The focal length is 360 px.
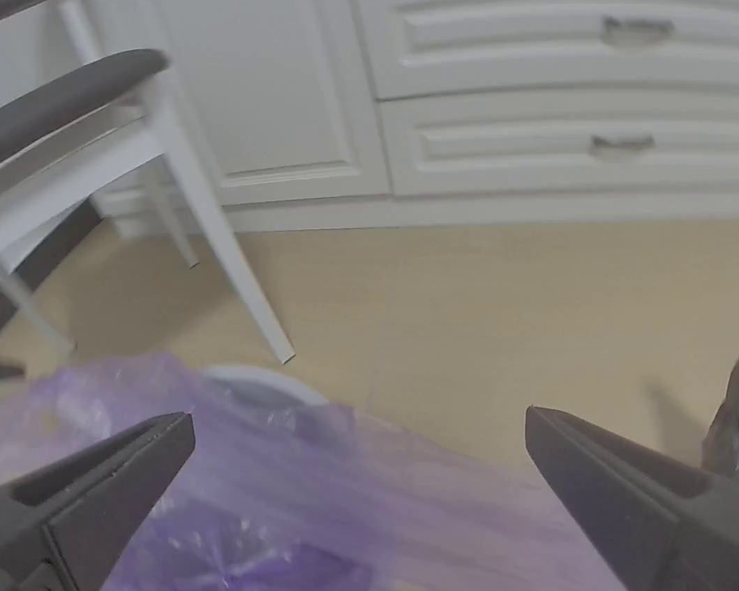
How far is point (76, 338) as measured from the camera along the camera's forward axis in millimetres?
648

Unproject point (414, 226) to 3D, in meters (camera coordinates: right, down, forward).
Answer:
(0.091, -0.134, 0.703)

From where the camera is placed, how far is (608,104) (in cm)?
44.6

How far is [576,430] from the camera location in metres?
0.08

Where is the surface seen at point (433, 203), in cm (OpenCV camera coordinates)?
(12.1, -16.8, 65.1)

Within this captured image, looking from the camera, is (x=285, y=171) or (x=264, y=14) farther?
(x=285, y=171)

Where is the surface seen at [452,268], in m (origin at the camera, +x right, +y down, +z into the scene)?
(0.143, -0.045, 0.613)

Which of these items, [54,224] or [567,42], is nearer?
[567,42]

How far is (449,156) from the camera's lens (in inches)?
22.42

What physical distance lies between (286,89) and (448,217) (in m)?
0.37

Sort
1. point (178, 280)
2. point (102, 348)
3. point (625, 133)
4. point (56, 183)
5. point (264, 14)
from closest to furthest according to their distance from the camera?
1. point (56, 183)
2. point (264, 14)
3. point (625, 133)
4. point (102, 348)
5. point (178, 280)

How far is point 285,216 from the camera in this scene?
73.9cm

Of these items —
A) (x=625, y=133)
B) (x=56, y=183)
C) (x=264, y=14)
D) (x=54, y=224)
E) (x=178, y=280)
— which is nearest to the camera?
(x=56, y=183)

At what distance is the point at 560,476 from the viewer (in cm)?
8.2

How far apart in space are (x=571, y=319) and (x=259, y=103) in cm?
60.2

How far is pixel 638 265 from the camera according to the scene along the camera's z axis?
1.731 ft

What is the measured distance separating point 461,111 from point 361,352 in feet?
1.30

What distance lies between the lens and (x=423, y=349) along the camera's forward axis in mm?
517

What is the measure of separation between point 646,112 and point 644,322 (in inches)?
12.64

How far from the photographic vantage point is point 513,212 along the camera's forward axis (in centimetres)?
63.8

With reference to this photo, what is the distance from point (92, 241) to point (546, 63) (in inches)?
48.67

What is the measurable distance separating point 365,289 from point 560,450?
538 mm

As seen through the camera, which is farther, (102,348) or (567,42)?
(102,348)
